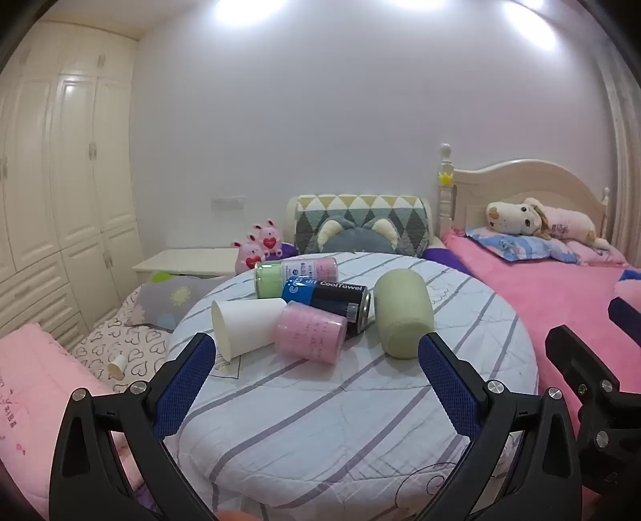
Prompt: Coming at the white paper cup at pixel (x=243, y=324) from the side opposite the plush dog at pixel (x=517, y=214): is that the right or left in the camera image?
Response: left

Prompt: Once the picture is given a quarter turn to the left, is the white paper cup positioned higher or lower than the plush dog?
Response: lower

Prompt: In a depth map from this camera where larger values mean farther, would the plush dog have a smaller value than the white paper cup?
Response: no

